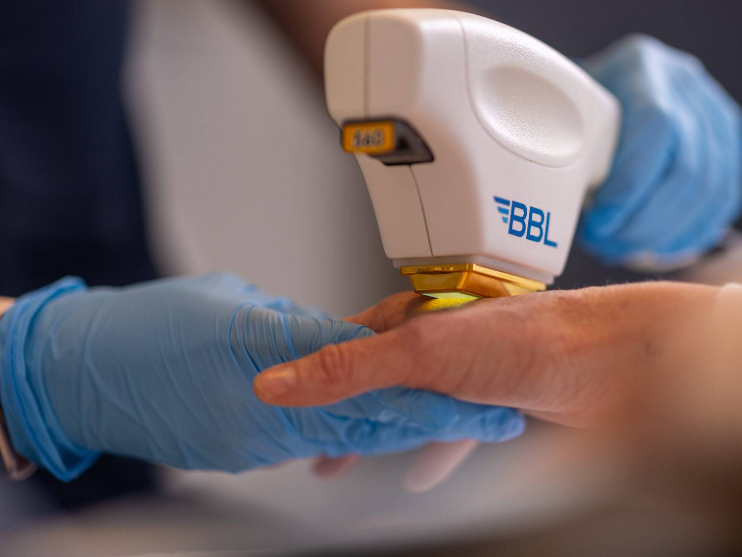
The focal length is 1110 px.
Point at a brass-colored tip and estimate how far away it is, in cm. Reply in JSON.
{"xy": [468, 281], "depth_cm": 37.6}
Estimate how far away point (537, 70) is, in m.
0.38
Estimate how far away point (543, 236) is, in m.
0.39
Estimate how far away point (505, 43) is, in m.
0.37
